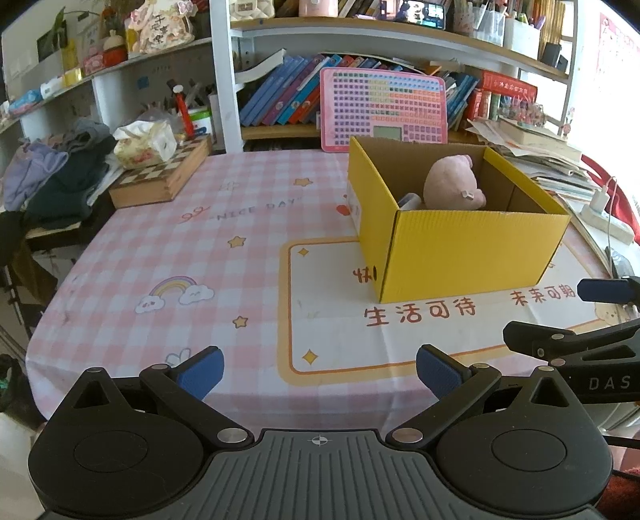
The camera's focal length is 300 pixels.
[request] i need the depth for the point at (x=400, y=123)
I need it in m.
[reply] 0.639 m
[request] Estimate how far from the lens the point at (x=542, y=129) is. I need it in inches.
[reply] 23.3 in
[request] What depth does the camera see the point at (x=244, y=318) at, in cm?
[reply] 31.2 cm
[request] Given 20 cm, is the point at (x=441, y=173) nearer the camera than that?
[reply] Nope
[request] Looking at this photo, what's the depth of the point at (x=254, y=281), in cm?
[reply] 35.2 cm
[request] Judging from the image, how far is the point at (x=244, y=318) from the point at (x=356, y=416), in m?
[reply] 0.154 m
